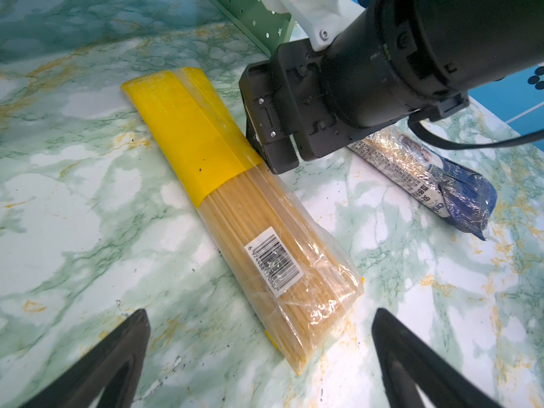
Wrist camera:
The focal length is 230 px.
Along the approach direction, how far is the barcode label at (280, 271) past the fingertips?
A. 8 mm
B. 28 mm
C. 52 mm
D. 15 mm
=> C.
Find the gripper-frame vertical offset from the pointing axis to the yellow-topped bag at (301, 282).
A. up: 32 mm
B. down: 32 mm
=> B.
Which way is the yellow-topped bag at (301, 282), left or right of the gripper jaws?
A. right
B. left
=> A.
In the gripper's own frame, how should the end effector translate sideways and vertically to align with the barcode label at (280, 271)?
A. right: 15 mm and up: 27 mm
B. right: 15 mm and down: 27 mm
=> B.
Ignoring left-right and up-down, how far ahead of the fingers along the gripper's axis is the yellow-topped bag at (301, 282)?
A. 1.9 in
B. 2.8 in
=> A.
